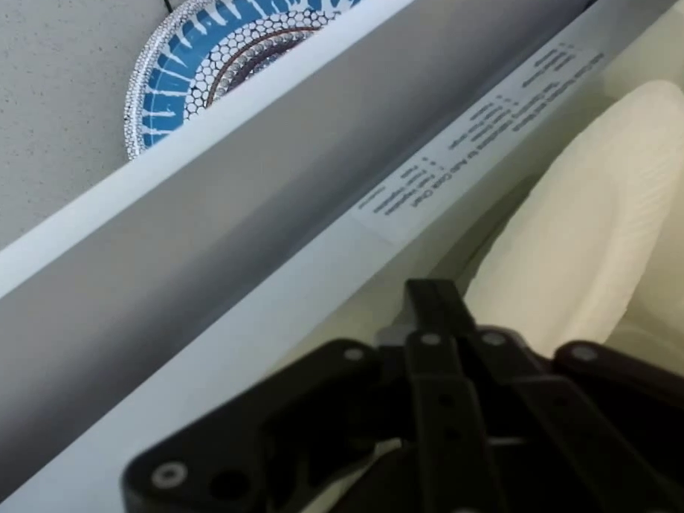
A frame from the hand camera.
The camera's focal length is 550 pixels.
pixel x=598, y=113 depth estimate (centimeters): 23.3
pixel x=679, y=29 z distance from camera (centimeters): 24.7
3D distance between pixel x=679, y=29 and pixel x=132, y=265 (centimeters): 25.2
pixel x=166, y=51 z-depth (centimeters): 63.7
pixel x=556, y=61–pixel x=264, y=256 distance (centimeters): 14.5
